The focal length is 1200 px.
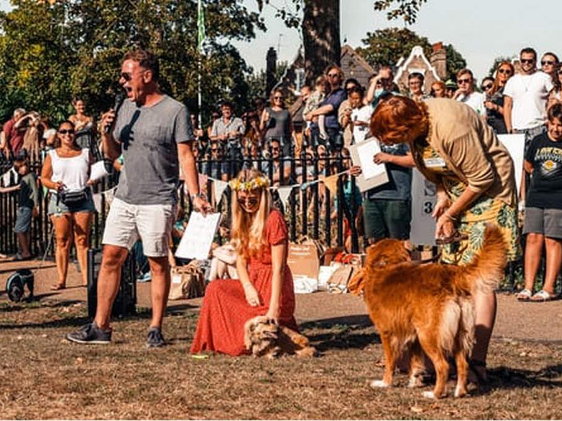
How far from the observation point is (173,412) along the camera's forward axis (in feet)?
21.3

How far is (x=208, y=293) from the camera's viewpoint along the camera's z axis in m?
9.27

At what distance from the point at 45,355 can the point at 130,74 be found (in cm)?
218

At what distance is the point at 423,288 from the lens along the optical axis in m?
6.91

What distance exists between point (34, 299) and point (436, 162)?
278 inches

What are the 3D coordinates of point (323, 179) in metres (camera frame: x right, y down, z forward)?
(0.51, -0.37, 14.27)

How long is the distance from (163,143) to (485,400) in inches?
132

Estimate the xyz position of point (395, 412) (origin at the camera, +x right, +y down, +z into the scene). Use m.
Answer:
(0.63, 1.11, 6.59)

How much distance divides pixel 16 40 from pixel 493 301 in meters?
42.7

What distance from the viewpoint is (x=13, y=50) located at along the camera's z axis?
4913 cm

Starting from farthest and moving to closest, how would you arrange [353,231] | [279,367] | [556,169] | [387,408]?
[353,231] → [556,169] → [279,367] → [387,408]

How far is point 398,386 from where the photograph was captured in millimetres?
7355

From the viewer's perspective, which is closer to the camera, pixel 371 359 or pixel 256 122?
pixel 371 359

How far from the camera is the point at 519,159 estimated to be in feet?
41.6

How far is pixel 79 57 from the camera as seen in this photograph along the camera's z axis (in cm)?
4535

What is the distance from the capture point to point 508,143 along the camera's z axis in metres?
12.7

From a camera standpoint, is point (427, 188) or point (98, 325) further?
point (427, 188)

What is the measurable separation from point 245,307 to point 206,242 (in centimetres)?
89

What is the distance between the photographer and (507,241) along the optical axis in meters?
7.27

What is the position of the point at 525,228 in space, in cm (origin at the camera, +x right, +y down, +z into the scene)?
(252, 18, 1239)

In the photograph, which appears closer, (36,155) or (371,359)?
(371,359)

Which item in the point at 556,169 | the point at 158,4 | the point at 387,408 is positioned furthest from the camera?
the point at 158,4

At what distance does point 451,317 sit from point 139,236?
3.36m
